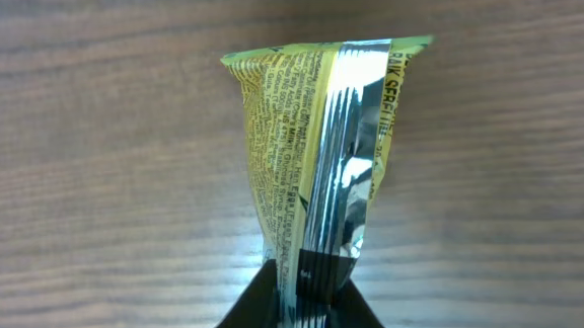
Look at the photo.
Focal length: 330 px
- How far into the scene is the point at (454, 82), counting from the camera in metres?
- 0.160 meters
- Estimate the distance between the camera and the point at (147, 157). I need it in metres.
- 0.184 meters
- Which one is deeper in the image, the point at (305, 85) or the point at (237, 134)?
- The point at (237, 134)
- Straight-line distance, the point at (428, 94) to the point at (512, 135) in metres?
- 0.047 meters
- Find the distance between the point at (512, 135) and the camera. I need it in metres.
- 0.160 meters
- How far is the point at (428, 94) from me, looking through this camera in metres?
- 0.162 meters
- From where this photo was taken, how far away is the point at (446, 133) in metres?
- 0.164 meters
- What is the Euclidean distance between the point at (305, 85) and the point at (147, 157) in metres?
- 0.134 meters
